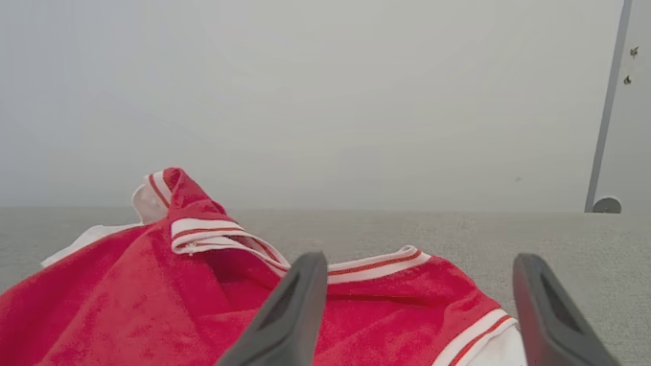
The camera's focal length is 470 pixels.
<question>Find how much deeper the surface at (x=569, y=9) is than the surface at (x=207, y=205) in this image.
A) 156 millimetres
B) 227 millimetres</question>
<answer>A)</answer>
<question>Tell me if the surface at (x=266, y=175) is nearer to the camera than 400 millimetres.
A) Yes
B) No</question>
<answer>B)</answer>
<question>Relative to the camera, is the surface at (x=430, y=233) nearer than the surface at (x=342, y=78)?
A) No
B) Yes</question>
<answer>B)</answer>
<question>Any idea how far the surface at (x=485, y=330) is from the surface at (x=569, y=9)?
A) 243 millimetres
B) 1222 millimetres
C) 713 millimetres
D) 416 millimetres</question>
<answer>D)</answer>
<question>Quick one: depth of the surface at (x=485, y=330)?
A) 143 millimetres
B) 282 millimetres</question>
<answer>B)</answer>
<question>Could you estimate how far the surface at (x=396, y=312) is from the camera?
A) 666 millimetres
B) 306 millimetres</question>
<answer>B)</answer>
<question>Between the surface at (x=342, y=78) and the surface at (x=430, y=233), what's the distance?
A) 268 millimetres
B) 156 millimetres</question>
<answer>A)</answer>
